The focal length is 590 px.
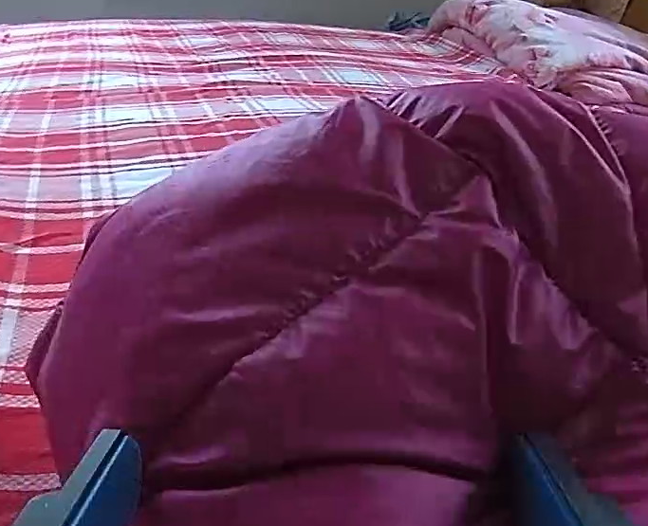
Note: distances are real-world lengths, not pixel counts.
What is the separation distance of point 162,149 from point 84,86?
245 mm

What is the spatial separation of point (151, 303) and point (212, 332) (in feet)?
0.052

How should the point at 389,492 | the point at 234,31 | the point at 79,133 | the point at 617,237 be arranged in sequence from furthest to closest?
the point at 234,31
the point at 79,133
the point at 617,237
the point at 389,492

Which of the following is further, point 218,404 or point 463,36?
point 463,36

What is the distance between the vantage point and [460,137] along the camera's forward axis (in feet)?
0.414

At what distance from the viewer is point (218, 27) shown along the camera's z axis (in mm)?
1122

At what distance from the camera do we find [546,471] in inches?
3.73

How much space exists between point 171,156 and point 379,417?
1.234 ft

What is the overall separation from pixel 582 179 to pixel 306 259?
2.59 inches

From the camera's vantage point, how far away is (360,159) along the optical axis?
4.80 inches

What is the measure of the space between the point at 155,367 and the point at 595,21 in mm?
1359

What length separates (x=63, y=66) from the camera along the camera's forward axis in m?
0.699

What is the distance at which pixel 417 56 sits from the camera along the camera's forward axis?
1.088m

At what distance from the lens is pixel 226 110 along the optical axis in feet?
1.880

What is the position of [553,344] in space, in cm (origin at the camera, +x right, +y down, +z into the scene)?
(4.9, 1.7, 11.8)

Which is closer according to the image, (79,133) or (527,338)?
(527,338)

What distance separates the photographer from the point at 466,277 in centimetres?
11.7

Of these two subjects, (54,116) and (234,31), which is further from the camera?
(234,31)

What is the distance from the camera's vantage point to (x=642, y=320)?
0.123 m

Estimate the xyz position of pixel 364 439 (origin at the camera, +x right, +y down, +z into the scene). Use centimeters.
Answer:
(0.8, 3.3, 10.6)

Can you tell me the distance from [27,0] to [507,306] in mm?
2145

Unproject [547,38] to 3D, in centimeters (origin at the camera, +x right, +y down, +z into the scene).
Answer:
(41.5, -42.0, 97.7)

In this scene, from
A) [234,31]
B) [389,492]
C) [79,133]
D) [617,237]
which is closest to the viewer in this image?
[389,492]
